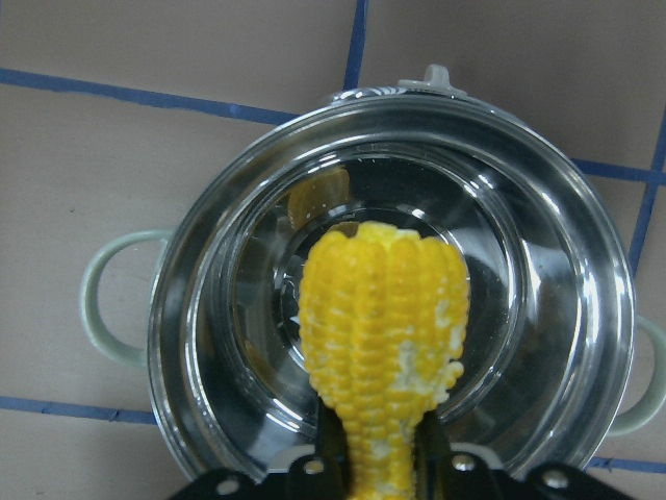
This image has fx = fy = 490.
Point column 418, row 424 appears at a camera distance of 13 cm.
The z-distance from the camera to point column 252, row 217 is 26 cm.
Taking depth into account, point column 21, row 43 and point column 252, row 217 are 22 cm apart.
